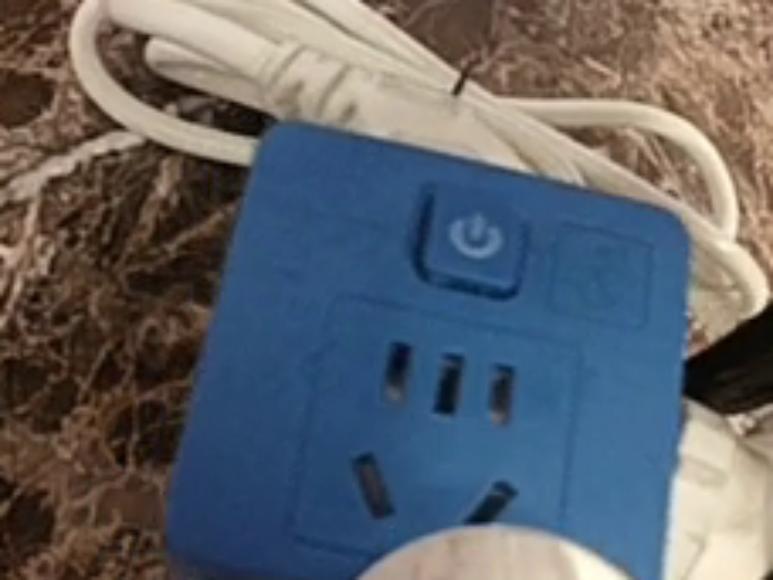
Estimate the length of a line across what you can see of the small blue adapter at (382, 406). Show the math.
Physical size ≈ 5.8 cm
Endpoints: (200, 366), (673, 471)
Size in the image = √((673 − 200)² + (471 − 366)²) = 485 px
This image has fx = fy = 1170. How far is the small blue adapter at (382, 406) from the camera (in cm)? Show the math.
Depth = focal length × physical size ÷ size in the image = 1170 × 5.8 ÷ 485 = 14.0 cm
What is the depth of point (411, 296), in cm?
14.2
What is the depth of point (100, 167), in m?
0.25
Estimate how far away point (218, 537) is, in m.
0.13
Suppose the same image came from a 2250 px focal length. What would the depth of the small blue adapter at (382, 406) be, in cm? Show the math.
Depth = focal length × physical size ÷ size in the image = 2250 × 5.8 ÷ 485 = 26.9 cm
